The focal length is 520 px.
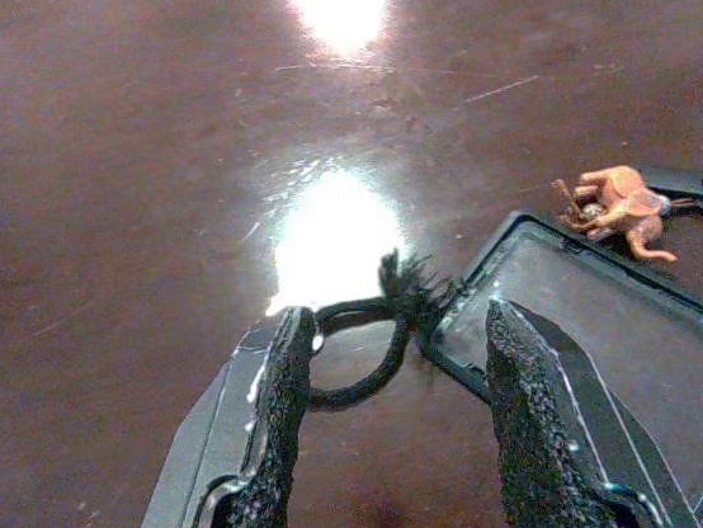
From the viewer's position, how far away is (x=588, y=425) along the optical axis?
0.07 meters

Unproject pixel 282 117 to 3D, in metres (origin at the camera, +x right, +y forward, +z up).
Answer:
(-0.029, 0.215, 0.061)

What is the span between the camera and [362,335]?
0.16 m

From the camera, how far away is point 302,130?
0.688 feet

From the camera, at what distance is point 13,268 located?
199 millimetres

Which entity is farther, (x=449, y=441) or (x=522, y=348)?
(x=449, y=441)

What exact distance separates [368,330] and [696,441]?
0.302 feet

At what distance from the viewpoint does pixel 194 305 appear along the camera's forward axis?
0.18 m

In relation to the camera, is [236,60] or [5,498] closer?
[5,498]

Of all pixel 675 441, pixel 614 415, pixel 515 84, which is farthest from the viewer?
pixel 515 84

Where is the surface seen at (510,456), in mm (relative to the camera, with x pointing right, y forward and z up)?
(27, 89, -33)

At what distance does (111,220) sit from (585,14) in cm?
21.0

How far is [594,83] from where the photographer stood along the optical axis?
0.636ft

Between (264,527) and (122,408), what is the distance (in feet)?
0.38

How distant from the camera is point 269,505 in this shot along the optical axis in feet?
0.23

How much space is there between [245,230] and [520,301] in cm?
9.9

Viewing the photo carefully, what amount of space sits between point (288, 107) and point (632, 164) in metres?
0.13

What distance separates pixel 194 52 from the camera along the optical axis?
244 millimetres

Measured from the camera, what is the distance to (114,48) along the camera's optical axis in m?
0.26

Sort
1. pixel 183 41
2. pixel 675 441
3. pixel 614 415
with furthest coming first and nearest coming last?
pixel 183 41 > pixel 675 441 > pixel 614 415

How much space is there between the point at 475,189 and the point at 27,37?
25.6 centimetres

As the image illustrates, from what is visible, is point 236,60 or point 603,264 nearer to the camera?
point 603,264

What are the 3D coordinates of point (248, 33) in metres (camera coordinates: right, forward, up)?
(-0.050, 0.244, 0.110)
